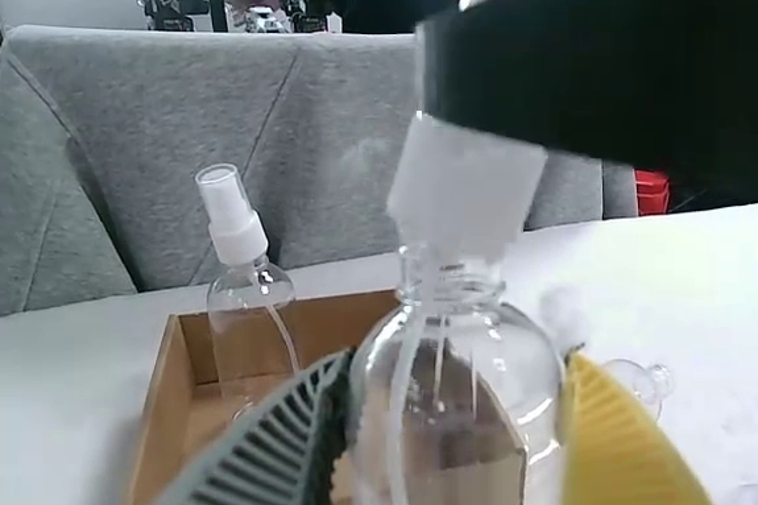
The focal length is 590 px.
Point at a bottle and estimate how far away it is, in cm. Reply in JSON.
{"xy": [244, 325], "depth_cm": 29.6}
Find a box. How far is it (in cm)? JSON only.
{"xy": [186, 414], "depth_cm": 35.3}
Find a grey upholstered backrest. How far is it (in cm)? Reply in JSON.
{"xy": [133, 110], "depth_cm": 43.4}
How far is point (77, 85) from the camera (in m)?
0.418
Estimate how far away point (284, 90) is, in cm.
45.0
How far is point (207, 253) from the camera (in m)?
0.498
